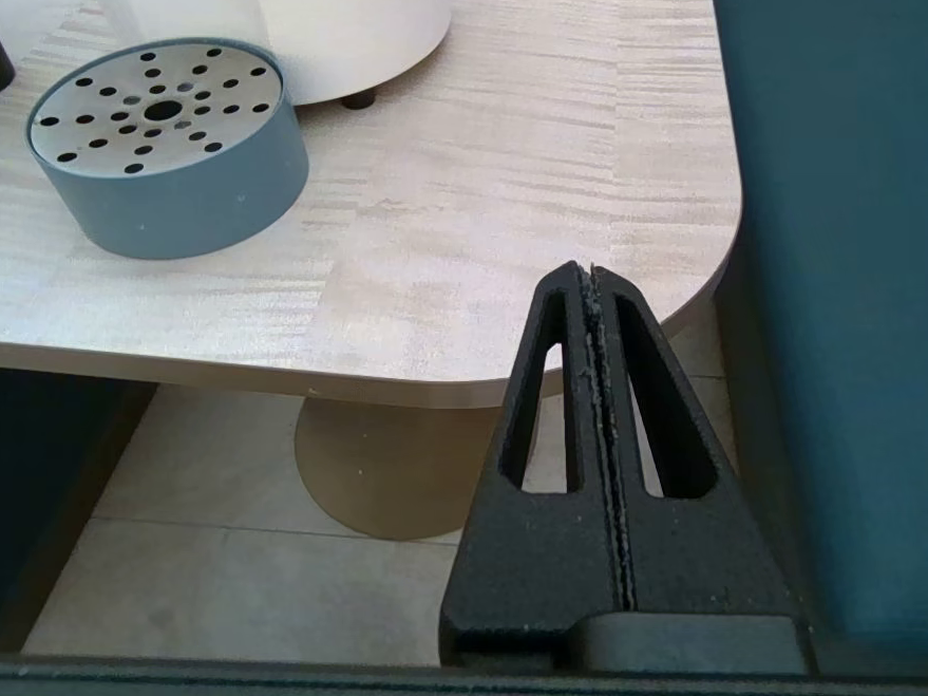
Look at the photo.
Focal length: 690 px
The blue-grey perforated drip tray at pixel 165,139 measures 0.11 meters across.
The camera is separated from the blue-grey perforated drip tray at pixel 165,139 by 0.32 meters.
